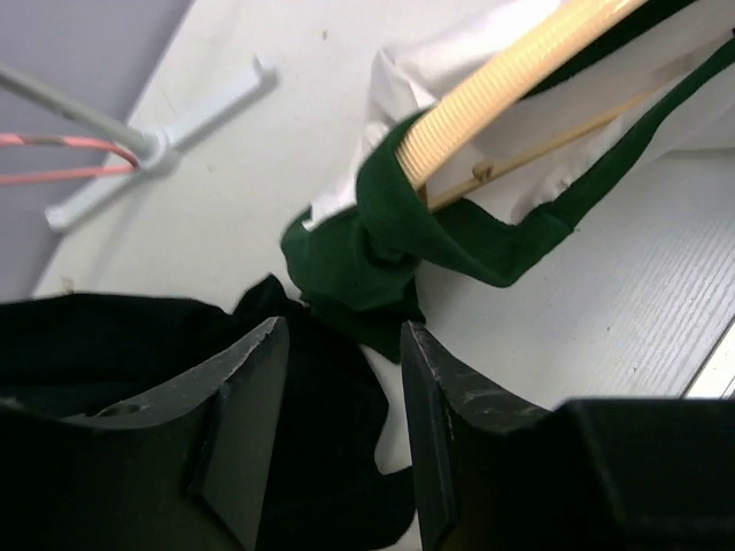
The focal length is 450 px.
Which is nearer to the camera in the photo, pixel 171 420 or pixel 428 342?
pixel 171 420

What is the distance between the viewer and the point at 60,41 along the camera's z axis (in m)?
0.52

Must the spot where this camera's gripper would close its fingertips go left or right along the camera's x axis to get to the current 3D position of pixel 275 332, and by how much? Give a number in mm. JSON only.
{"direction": "left", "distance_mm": 20}

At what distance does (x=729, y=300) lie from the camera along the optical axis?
1.159 feet

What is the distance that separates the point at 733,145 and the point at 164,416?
46.8 centimetres

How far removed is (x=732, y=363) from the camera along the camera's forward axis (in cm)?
34.9

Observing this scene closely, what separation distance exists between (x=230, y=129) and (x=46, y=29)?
0.728 ft

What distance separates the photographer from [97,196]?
0.59 meters

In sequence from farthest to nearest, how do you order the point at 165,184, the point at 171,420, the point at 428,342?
the point at 165,184, the point at 428,342, the point at 171,420

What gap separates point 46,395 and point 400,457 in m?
0.29

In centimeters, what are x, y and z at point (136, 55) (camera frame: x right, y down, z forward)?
(-29.5, -29.7, 59.1)

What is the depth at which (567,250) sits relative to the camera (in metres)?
0.40

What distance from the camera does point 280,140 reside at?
52.1cm

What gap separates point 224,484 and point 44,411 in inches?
10.68

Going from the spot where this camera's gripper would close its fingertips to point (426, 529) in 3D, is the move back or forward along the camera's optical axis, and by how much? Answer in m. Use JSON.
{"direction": "back", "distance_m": 0.052}

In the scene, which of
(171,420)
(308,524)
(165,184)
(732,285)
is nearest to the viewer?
(171,420)

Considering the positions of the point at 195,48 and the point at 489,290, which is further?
the point at 195,48

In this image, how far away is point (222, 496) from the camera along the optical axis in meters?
0.09

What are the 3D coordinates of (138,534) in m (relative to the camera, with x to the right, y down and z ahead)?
(-0.030, 0.035, 0.062)

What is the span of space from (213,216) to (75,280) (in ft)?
0.77

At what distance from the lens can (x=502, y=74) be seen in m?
0.13

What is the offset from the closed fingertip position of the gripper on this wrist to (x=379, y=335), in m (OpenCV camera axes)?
(0.025, 0.035, 0.270)

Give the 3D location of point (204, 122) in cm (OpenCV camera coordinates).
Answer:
(-18.5, -19.0, 54.0)

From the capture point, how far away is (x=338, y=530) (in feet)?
0.96

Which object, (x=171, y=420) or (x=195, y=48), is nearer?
(x=171, y=420)

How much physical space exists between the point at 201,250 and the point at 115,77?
0.882 feet

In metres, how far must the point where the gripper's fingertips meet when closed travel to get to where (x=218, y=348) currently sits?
0.26
